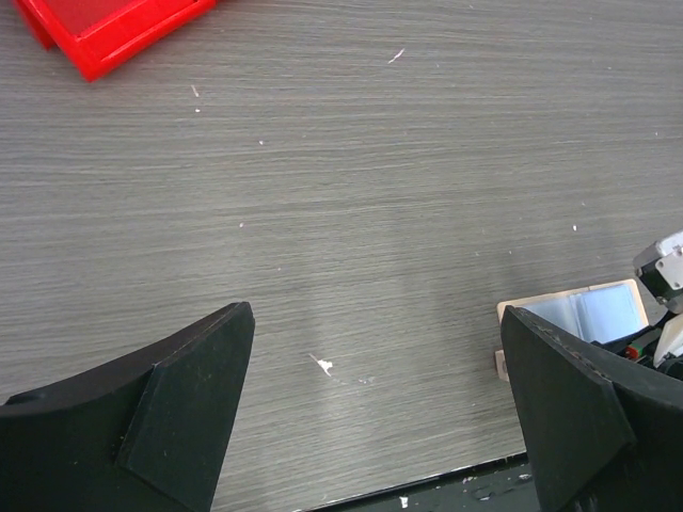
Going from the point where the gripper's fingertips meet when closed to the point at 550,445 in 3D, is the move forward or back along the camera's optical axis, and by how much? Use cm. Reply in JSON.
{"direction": "back", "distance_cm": 4.5}

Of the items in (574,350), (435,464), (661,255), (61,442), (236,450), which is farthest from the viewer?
(435,464)

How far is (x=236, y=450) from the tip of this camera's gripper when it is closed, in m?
0.236

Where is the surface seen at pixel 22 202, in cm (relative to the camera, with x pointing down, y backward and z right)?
(-3.8, -34.4, -22.2)

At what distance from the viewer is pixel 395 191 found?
40.2 centimetres

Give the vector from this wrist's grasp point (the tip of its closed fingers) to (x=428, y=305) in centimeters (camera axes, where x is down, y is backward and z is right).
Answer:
(2.3, -23.7, 6.4)

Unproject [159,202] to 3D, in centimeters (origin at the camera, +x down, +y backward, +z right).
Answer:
(-4.1, -36.1, -13.6)

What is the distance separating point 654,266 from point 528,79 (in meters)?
0.289

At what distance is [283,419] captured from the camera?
13.57 inches

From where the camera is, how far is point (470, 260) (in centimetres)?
40.2

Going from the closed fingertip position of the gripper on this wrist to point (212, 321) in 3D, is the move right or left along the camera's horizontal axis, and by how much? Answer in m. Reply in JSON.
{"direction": "left", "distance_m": 0.045}

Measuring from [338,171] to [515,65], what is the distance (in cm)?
23.1

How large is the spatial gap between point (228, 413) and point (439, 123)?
1.190ft

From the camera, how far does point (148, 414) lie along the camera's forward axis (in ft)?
0.287

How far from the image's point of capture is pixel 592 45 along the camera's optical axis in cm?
49.1

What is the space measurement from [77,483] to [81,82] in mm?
378

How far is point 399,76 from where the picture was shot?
16.91 inches

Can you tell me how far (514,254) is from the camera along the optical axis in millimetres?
413

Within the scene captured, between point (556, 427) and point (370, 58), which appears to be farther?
point (370, 58)

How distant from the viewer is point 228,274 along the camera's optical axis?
0.360 meters

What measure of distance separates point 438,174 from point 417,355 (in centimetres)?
16.4

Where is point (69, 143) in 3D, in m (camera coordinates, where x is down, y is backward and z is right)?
(-0.083, -0.358, -0.199)

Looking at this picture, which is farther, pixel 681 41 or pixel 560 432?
pixel 681 41

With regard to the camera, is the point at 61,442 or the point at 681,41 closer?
the point at 61,442

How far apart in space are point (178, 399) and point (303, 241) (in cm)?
28.0

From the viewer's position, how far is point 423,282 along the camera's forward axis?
38.9 centimetres

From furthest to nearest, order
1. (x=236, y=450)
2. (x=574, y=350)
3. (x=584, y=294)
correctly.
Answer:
(x=584, y=294) > (x=236, y=450) > (x=574, y=350)
